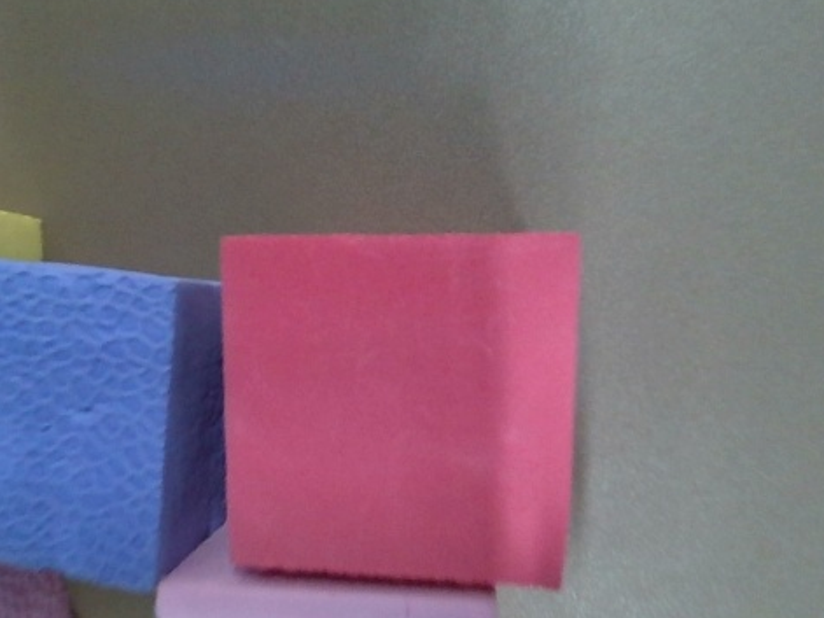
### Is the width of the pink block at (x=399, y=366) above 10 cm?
No.

